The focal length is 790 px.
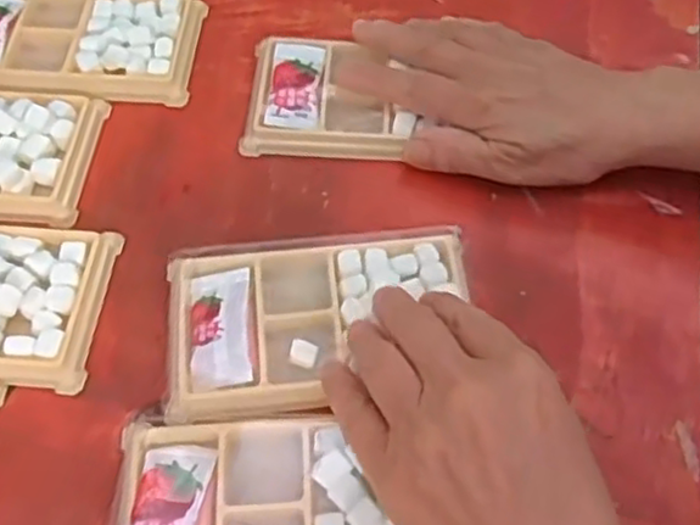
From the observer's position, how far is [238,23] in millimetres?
466

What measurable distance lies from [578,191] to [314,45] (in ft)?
0.548

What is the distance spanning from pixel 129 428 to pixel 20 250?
0.104m

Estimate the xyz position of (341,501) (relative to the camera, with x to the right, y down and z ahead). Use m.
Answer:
(-0.003, 0.094, 0.314)

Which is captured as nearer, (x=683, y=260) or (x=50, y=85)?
(x=683, y=260)

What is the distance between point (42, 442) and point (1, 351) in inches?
1.71

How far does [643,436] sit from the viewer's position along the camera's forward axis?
1.102ft

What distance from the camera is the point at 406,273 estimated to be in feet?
1.199

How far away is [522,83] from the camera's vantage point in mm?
388

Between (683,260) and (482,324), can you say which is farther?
(683,260)

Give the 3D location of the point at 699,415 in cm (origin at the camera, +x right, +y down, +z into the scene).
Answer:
(15.4, 6.7, 33.9)

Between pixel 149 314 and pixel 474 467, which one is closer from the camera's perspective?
pixel 474 467

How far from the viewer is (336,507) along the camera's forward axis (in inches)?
12.36

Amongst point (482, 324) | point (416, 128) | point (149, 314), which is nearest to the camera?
point (482, 324)

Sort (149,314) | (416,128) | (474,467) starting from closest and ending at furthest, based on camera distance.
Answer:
(474,467), (149,314), (416,128)

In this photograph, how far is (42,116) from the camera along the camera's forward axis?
0.402m

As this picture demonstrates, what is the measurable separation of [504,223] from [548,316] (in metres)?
0.054

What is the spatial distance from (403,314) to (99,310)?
0.144 meters

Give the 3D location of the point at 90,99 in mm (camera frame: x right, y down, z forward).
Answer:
(-137, -87, 427)

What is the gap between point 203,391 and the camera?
33.9 centimetres

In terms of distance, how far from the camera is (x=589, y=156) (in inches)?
14.78

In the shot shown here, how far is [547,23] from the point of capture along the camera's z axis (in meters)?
0.461

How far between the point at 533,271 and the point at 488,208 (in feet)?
0.133
